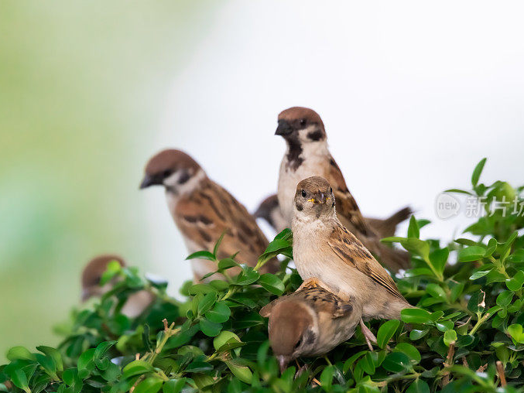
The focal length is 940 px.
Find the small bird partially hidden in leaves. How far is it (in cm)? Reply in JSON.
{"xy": [340, 255], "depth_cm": 58.8}
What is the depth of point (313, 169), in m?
0.684
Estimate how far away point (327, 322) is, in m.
0.541
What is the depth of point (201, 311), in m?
0.577
